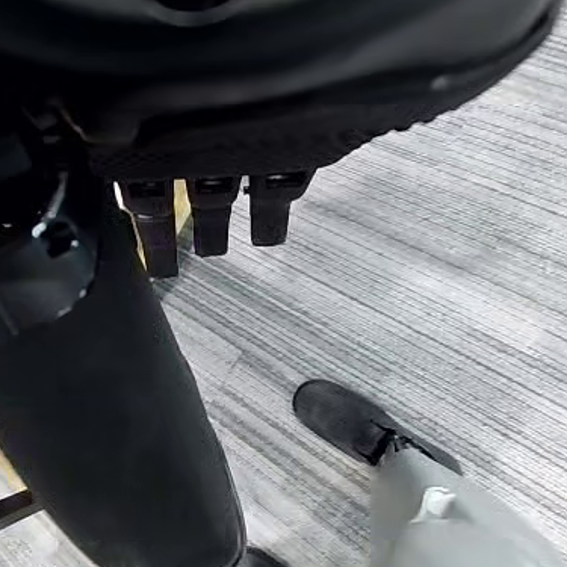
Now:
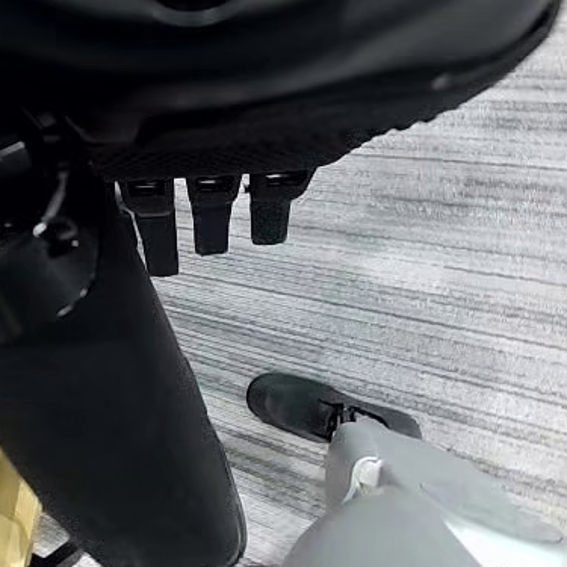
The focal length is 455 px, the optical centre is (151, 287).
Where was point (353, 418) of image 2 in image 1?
[405, 446]
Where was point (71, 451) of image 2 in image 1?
on the gripper
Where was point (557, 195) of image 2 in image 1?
out of view
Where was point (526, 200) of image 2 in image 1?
out of view
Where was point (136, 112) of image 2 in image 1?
on the gripper
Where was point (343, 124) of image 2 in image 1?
on the gripper
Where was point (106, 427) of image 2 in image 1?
on the gripper
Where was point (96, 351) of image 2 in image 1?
on the gripper
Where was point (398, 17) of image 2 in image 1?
on the gripper
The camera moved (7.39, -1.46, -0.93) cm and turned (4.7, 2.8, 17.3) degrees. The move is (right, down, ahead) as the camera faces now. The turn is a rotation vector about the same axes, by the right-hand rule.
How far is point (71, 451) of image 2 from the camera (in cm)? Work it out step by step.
Match in image 1: it moves with the camera, so can't triangulate
Depth: about 7.4 cm
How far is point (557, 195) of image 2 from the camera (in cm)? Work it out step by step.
Match in image 1: out of view, so can't triangulate
Depth: about 49.4 cm
